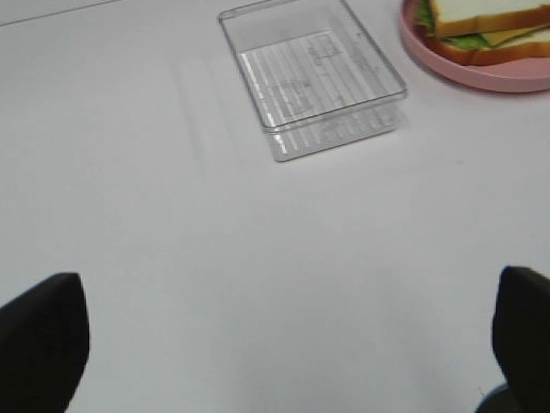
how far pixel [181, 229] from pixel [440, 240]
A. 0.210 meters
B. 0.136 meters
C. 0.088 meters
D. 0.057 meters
A. 0.210 meters
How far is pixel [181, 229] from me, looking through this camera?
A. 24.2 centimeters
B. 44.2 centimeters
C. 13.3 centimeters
B. 44.2 centimeters
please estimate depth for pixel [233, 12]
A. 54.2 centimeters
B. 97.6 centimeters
A. 54.2 centimeters
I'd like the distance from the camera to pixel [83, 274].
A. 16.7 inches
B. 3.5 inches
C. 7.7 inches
A. 16.7 inches
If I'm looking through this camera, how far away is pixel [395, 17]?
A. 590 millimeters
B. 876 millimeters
A. 590 millimeters
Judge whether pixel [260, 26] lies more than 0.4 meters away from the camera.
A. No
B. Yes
B. Yes
